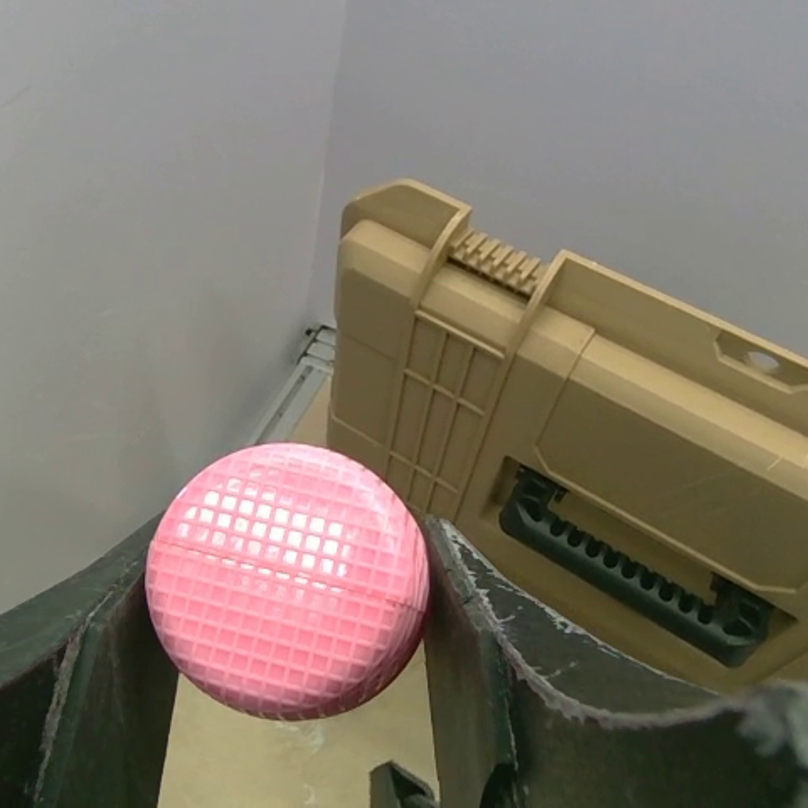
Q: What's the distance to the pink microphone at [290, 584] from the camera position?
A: 0.093 meters.
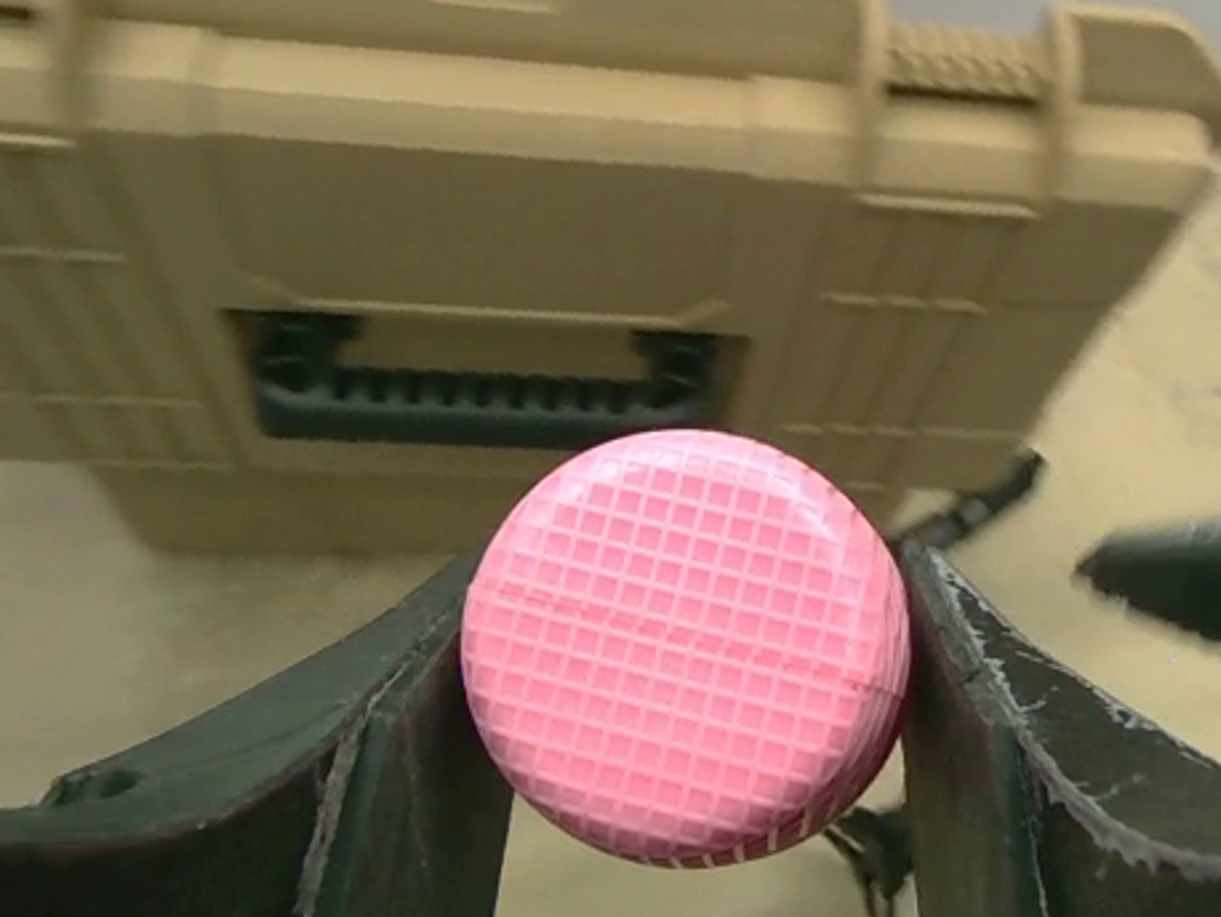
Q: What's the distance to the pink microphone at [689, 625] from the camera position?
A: 0.095 meters.
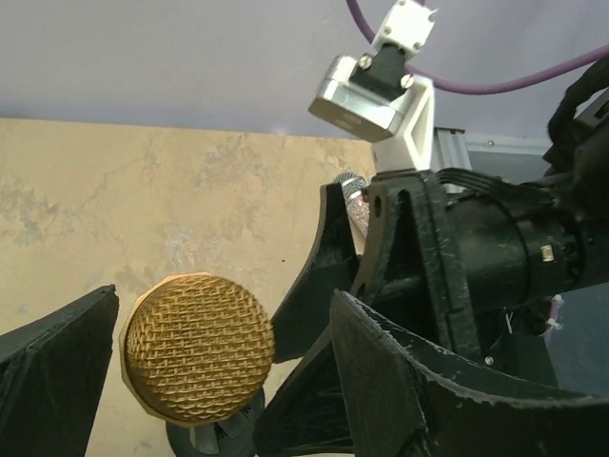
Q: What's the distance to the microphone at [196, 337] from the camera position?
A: 0.121 meters.
